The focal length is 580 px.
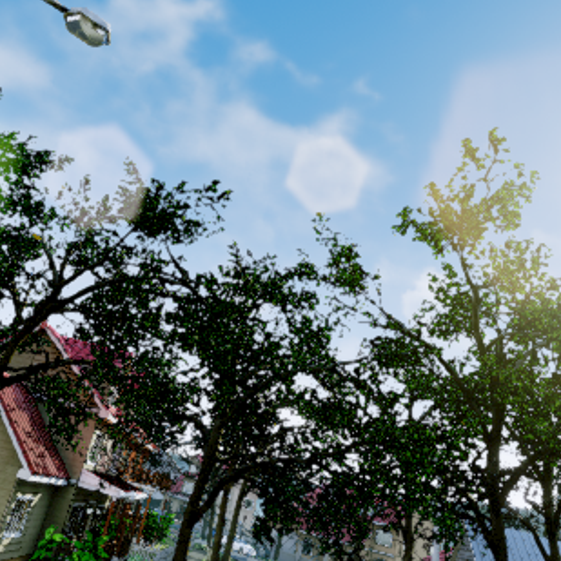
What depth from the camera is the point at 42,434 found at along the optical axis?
85.6 feet

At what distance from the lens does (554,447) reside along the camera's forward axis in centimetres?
2112

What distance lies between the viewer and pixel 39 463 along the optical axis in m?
23.4

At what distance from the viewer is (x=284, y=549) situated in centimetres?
7802

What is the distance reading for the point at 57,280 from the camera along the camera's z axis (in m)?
22.6

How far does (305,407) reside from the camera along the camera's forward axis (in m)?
26.4

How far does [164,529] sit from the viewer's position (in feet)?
160

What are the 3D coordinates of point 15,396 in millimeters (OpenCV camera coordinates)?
(-11500, 4716, 25197)

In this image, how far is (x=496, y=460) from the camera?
77.6 ft

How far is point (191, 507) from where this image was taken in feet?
53.5

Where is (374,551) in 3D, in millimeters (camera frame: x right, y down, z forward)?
(10334, 30531, 76922)

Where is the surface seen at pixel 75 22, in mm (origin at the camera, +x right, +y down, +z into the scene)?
(-2359, -2950, 6013)
